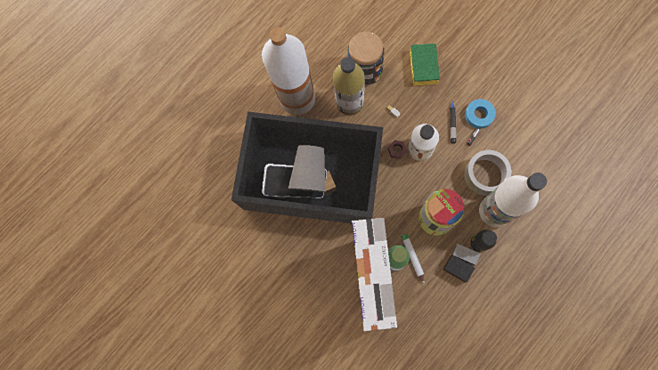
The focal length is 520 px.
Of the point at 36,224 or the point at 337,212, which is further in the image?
the point at 36,224

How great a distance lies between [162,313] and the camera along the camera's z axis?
118.6cm

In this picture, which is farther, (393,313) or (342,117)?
(342,117)

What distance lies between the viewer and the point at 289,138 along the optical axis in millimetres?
1256

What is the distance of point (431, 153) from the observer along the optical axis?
3.893ft

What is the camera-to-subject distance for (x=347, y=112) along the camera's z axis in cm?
124.5

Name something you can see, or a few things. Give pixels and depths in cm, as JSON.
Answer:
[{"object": "sponge", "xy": [424, 64], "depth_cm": 124.7}, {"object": "cup", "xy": [308, 169], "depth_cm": 108.2}, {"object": "bottle", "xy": [511, 199], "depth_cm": 98.2}]

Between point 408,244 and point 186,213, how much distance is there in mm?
519

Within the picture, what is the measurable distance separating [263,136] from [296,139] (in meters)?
0.080

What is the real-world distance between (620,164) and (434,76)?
0.479 metres

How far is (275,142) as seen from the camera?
1256 mm

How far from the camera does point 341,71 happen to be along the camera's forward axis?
1092 mm

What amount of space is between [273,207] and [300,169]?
0.111 metres

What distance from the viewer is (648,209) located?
116.7 centimetres

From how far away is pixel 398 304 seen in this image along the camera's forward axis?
1156mm

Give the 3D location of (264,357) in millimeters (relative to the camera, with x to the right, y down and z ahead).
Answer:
(-142, 376, 1150)

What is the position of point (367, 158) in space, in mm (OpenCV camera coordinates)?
(91, -62, 1232)

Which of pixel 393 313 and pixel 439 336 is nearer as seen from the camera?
pixel 393 313
